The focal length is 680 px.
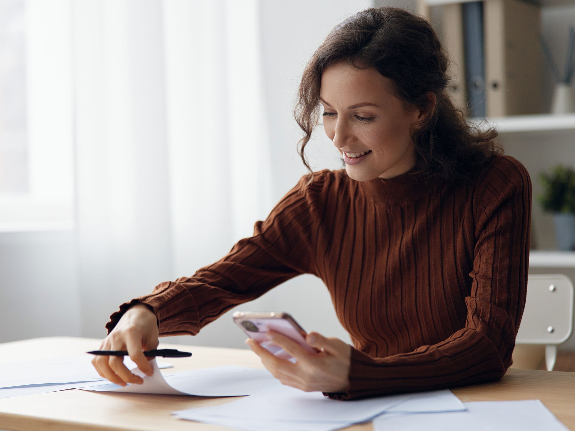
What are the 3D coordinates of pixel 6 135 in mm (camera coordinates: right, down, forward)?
(-924, -262, 2230)

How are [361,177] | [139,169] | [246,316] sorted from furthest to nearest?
[139,169] → [361,177] → [246,316]

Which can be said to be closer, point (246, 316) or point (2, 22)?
point (246, 316)

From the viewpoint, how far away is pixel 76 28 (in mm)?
1926

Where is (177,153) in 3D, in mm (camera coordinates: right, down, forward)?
(-338, -190, 2087)

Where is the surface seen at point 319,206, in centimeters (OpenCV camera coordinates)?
(6, -2, 133)

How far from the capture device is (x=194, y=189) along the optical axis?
209cm

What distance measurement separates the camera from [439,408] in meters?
0.80

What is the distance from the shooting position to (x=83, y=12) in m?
1.93

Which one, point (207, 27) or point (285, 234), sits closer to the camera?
point (285, 234)

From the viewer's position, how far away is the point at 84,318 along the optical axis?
1951 millimetres

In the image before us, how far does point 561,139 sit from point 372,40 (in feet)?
4.02

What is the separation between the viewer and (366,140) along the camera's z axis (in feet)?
3.65

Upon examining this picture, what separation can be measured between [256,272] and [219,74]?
1004 millimetres

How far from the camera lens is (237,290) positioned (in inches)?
49.5

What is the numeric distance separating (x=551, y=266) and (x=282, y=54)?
3.35 ft

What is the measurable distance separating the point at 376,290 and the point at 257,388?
0.34 metres

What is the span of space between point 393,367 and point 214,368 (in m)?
0.36

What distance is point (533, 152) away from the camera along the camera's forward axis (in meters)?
2.14

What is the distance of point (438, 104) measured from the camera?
1.21 meters

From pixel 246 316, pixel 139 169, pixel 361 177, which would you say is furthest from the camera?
pixel 139 169

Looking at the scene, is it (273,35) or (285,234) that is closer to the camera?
(285,234)

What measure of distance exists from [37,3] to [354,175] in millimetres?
1582
